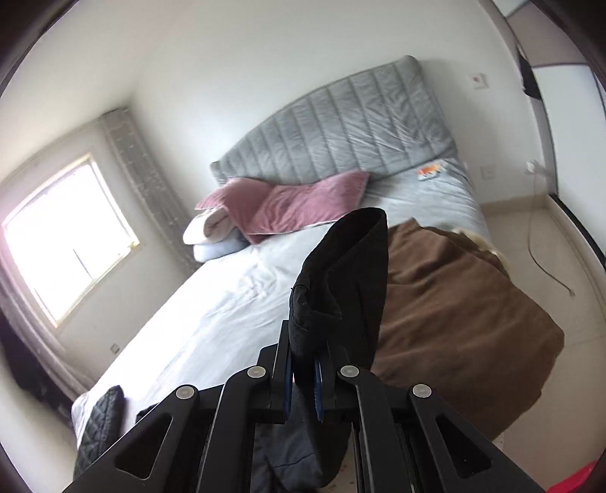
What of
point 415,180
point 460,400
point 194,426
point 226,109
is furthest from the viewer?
point 226,109

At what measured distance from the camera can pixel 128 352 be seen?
1034 millimetres

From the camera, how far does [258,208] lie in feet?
4.685

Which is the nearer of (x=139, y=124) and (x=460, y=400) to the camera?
(x=460, y=400)

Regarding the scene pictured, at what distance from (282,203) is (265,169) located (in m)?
0.430

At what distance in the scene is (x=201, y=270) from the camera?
1.566 meters

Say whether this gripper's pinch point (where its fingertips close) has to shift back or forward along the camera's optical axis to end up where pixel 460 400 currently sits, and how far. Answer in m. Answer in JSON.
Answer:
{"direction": "forward", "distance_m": 0.094}

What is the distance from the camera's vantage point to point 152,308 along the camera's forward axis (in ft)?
6.941

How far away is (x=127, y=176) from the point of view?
189.7 cm

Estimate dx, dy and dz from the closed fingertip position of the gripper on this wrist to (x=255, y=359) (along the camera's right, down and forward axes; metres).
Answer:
(-0.130, 0.207, 0.442)

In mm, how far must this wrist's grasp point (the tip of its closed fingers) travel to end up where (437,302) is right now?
349

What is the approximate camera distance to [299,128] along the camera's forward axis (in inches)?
51.17

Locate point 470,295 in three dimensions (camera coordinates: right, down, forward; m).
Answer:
(0.299, 0.052, 0.344)

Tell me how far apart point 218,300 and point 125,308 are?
1.723 meters

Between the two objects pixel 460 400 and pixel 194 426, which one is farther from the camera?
pixel 460 400

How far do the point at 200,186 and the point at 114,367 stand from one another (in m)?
1.818

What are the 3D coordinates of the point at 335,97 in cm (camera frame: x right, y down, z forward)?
(17.8, -97.9, 109.7)

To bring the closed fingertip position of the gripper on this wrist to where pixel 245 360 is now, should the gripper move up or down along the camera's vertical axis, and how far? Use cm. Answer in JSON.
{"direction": "down", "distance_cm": 21.9}

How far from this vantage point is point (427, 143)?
3.221 ft

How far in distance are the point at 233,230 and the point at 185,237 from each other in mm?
556

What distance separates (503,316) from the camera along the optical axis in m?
0.274

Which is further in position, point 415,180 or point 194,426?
point 415,180

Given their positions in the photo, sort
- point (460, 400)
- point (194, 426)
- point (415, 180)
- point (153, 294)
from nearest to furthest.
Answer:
point (194, 426), point (460, 400), point (415, 180), point (153, 294)

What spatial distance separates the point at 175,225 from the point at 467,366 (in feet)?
8.878

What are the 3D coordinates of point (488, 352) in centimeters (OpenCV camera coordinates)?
(27.2, 12.8, 24.8)

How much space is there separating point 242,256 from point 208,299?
0.364 m

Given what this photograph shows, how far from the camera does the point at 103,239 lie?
182.2 cm
